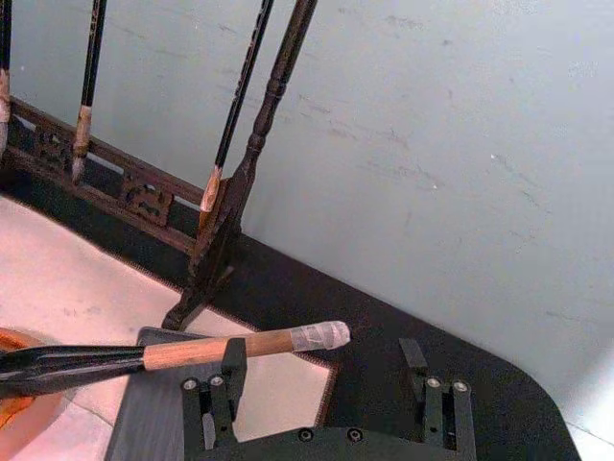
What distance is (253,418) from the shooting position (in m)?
0.266

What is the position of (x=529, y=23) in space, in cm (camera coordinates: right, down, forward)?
(20.3, -18.8, 33.9)

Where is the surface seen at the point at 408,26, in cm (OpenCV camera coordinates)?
(10.1, -19.9, 36.6)

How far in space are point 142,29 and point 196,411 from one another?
460mm

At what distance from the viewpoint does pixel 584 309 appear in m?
0.413

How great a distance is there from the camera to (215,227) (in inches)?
11.40

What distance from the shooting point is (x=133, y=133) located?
0.492 metres

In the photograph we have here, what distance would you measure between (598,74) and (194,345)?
406mm

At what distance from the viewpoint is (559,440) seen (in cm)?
36.4

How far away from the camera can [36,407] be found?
0.686 feet

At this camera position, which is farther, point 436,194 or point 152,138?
point 152,138

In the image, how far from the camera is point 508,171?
38.6 cm

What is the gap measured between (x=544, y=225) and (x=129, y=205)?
41.1 cm

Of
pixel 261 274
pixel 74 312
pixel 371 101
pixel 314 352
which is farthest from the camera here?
pixel 261 274

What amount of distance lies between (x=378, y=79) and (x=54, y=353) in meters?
0.360

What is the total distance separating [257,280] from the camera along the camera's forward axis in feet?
1.360

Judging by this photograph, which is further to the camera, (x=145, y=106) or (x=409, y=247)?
(x=145, y=106)

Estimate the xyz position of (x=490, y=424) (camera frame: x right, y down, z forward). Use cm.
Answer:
(17.2, 17.9, 34.6)

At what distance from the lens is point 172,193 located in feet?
1.019

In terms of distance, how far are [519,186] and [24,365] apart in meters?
0.428

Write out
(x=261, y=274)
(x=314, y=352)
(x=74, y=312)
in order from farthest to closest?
(x=261, y=274), (x=314, y=352), (x=74, y=312)

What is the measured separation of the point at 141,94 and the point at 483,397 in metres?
0.519

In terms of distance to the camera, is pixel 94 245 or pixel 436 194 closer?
pixel 94 245
